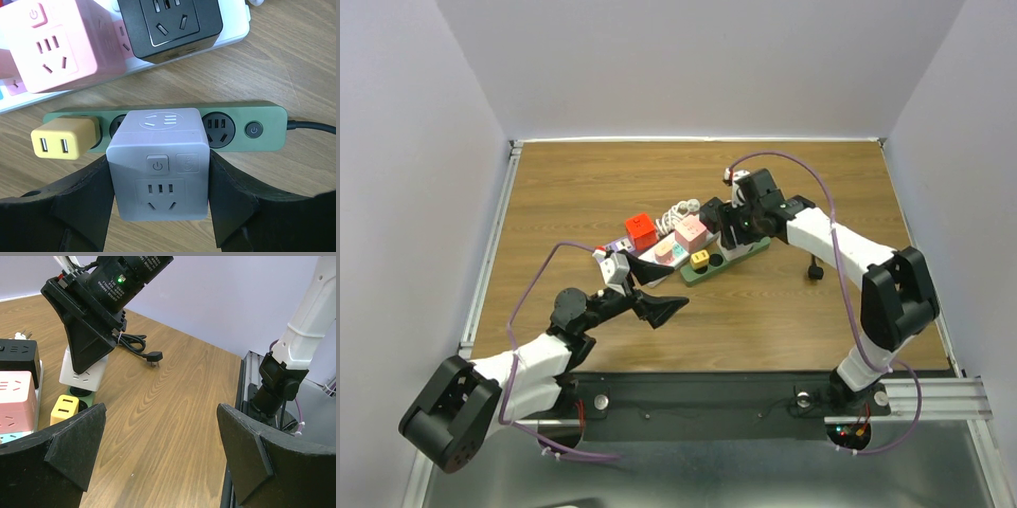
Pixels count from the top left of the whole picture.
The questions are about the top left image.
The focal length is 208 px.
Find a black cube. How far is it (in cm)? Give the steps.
Location: (168, 23)
Opposite edges: (126, 31), (220, 31)
Span in pixels = 220 - 126 = 94 px
Actual span ≈ 5.8 cm
Distance = focal length · actual span / span in pixels = 208 · 5.8 / 94 = 12.8 cm
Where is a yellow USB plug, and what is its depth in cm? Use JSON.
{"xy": [62, 137], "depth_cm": 16.4}
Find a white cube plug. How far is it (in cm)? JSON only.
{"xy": [159, 160], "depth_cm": 11.5}
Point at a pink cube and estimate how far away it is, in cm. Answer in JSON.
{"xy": [52, 45], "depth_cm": 13.8}
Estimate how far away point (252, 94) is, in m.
0.217
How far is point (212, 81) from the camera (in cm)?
21.8
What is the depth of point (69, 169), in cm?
26.6
